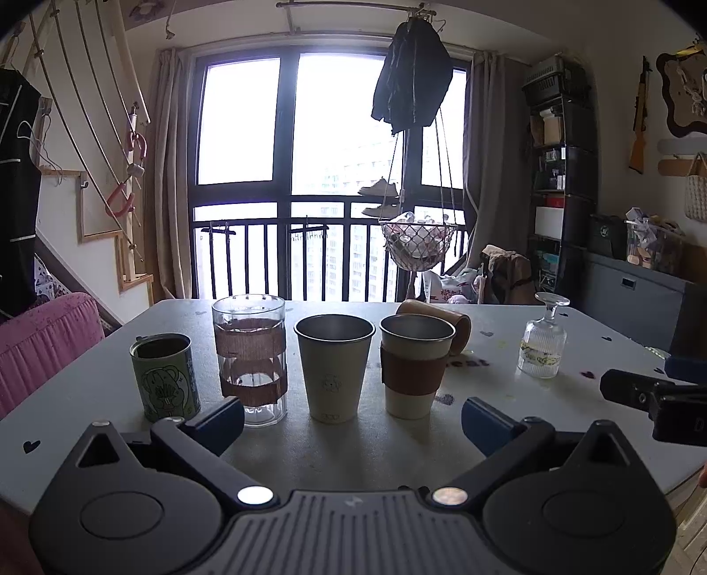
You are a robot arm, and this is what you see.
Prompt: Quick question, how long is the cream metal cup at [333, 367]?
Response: 116 millimetres

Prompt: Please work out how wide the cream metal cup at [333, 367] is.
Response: 64 millimetres

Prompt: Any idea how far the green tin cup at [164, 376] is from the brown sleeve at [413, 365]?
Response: 251 millimetres

